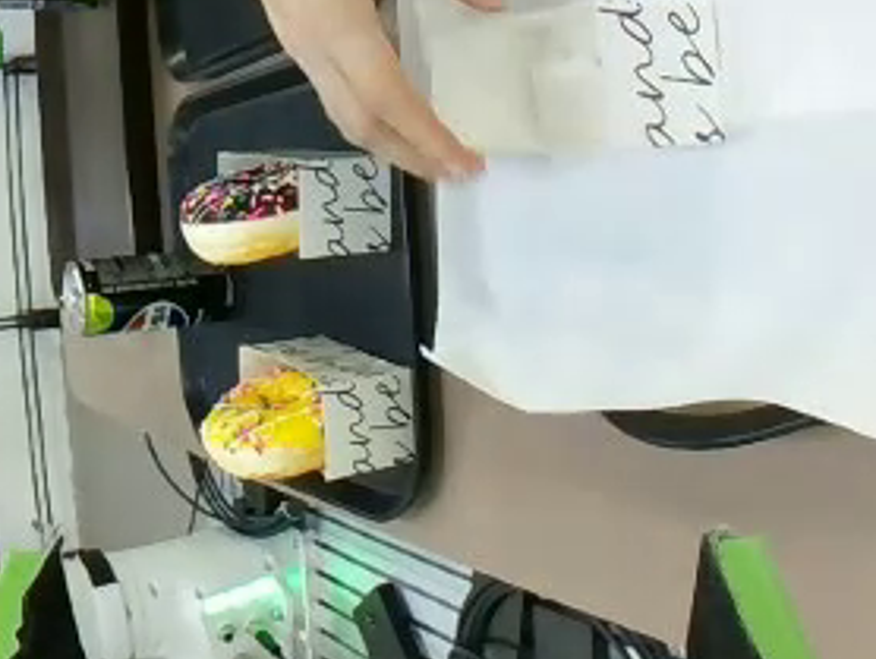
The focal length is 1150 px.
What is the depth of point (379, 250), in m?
0.583
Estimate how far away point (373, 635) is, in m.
0.924
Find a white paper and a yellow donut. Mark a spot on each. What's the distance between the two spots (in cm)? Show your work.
White paper: at (367, 392), depth ≈ 57.1 cm
Yellow donut: at (263, 433), depth ≈ 58.8 cm
Difference across the image ≈ 5.8 cm
Depth difference = 58.8 - 57.1 = 1.7 cm
Straight-line distance = √(difference across the image² + depth difference²) = √(5.8² + 1.7²) = 6.0 cm
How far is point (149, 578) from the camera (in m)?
1.118
